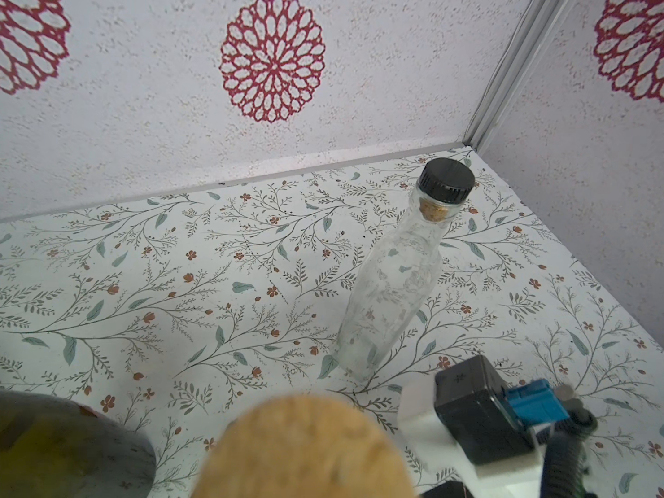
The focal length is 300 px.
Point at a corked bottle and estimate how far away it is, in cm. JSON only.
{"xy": [399, 273], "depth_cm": 23.4}
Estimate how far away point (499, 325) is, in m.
0.414
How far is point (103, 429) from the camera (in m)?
0.245
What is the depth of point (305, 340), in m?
0.394
